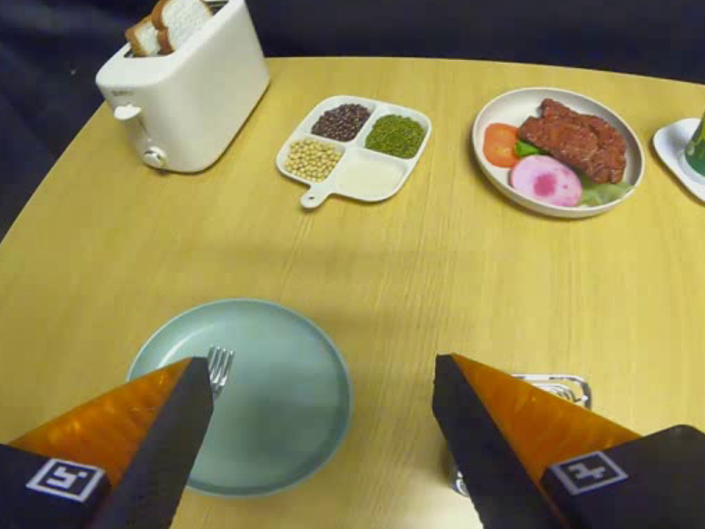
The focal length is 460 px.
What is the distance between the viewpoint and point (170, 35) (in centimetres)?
43.0

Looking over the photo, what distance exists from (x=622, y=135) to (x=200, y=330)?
516 millimetres

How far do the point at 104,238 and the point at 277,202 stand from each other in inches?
8.64

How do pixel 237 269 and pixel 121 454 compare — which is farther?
pixel 237 269

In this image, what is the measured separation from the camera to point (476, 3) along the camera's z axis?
21.46 inches

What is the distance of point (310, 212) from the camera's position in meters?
0.48

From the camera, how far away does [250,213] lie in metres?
0.49

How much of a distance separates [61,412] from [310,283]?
30.0cm

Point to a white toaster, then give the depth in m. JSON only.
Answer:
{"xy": [185, 85], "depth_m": 0.436}

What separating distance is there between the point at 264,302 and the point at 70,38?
2.651 ft

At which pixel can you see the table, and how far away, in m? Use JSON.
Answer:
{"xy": [647, 312], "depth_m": 0.359}

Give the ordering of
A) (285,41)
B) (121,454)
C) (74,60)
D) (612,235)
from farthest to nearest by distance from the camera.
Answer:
(74,60)
(285,41)
(612,235)
(121,454)

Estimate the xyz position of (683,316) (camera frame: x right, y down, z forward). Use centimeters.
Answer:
(31.2, 7.3, 34.8)

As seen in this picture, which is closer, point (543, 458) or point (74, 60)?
point (543, 458)

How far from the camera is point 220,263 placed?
0.46 metres

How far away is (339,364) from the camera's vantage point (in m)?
0.36

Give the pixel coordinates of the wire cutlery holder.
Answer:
(556, 387)

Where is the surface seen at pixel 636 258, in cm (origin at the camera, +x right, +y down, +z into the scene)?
(28.1, 0.5, 39.2)

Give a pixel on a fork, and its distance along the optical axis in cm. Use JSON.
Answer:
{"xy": [220, 366], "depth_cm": 38.3}

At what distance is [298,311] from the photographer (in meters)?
0.41

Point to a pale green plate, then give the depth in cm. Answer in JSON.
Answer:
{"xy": [273, 403], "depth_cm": 36.2}

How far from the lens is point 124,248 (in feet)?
1.58
